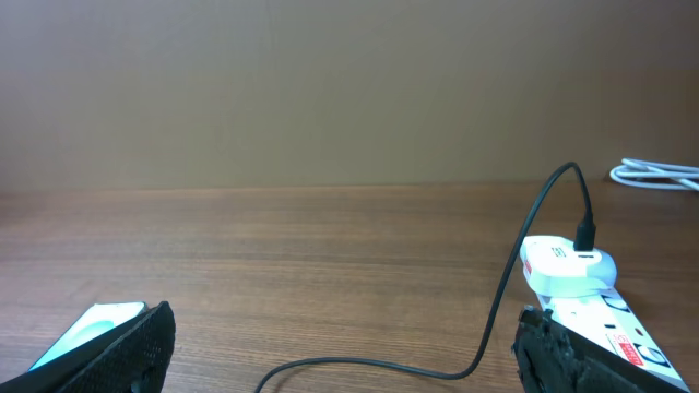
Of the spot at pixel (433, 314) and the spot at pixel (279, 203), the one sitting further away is the spot at pixel (279, 203).
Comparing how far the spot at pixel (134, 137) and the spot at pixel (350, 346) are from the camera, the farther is the spot at pixel (134, 137).
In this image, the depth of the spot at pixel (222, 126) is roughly 63.1 cm.
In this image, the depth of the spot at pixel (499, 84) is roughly 53.2 cm.
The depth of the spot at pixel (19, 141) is 71.3 cm.
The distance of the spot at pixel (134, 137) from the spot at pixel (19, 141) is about 26.8 cm.
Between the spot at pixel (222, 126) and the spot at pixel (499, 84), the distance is 46.5 cm.
